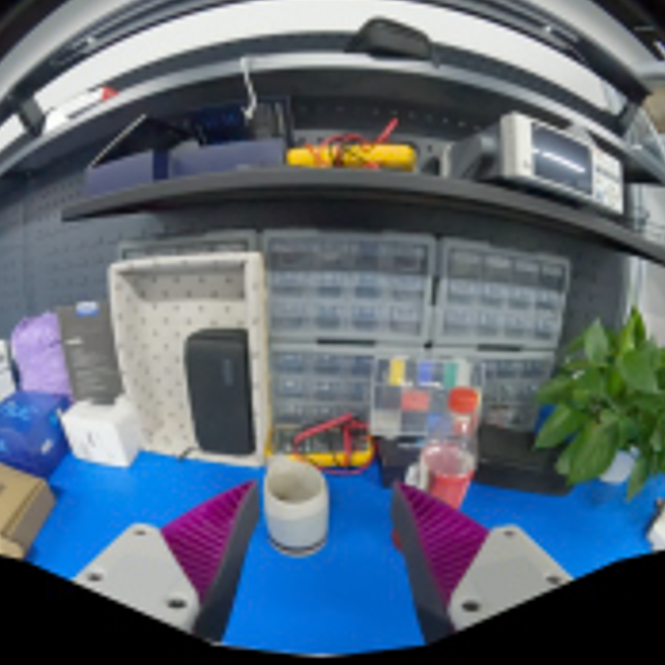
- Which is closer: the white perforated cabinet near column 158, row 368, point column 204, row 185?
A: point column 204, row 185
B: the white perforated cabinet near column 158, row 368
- A
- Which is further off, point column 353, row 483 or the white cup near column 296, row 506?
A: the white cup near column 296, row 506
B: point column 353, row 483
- B
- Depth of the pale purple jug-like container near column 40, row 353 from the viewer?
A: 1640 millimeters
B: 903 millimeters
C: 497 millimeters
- C
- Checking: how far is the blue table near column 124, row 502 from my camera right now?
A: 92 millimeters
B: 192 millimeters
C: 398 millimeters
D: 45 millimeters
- C
